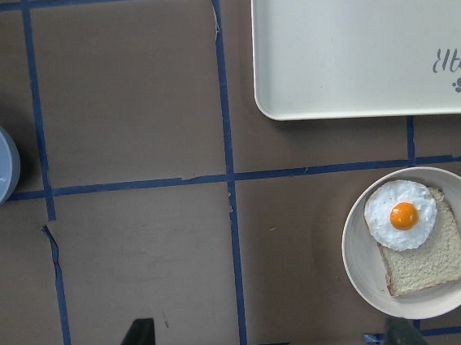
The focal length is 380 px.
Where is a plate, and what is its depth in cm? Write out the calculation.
Position in the image: (366, 269)
Opposite edges: (418, 167), (418, 318)
Size in the image = 318 - 167 = 151 px
Actual size ≈ 19.8 cm
Distance from the camera = focal length · actual size / size in the image = 380 · 19.8 / 151 = 49.8 cm
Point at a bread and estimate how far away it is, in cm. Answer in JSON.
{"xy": [440, 260], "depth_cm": 48.9}
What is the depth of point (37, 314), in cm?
51.0
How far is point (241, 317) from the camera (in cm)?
51.5
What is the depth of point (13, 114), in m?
0.485
